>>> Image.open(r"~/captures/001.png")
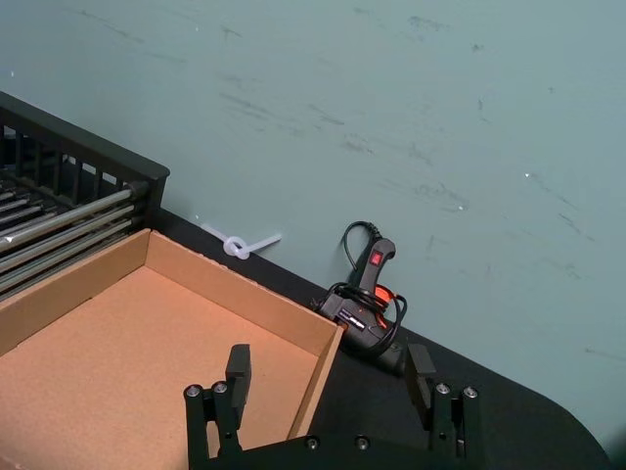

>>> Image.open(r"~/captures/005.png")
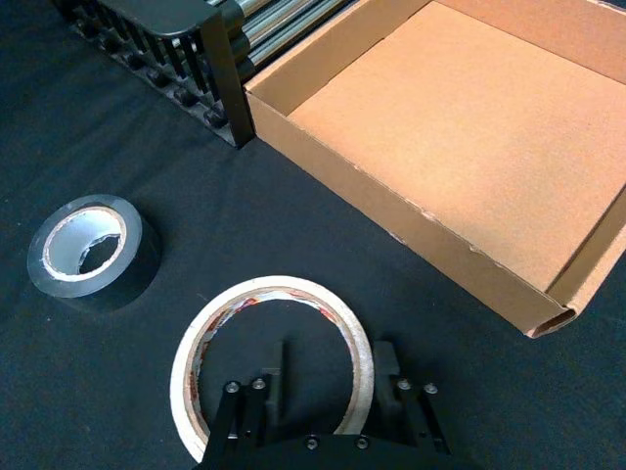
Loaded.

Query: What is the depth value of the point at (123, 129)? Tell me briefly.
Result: The depth is 26.5 cm.
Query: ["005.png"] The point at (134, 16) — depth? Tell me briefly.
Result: Its depth is about 17.9 cm.
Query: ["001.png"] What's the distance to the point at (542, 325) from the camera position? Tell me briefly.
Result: It's roughly 38.7 cm from the lens.
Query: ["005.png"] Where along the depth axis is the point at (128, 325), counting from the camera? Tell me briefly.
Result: Roughly 19.8 cm.
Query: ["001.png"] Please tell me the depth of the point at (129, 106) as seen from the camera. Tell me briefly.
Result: It's about 43.8 cm away.
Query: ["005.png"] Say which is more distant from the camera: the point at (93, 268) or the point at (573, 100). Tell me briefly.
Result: The point at (573, 100) is deeper.
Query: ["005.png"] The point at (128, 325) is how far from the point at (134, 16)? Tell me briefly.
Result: ~15.1 cm
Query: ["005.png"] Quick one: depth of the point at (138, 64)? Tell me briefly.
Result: It's 28.7 cm away.
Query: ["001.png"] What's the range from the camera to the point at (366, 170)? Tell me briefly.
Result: Its depth is about 38.3 cm.
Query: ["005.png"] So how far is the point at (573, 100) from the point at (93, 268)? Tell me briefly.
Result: Roughly 31.7 cm.
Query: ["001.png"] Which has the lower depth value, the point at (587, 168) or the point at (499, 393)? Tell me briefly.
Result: The point at (587, 168), it seems.
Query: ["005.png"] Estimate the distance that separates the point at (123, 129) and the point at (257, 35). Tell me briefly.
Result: roughly 11.9 cm
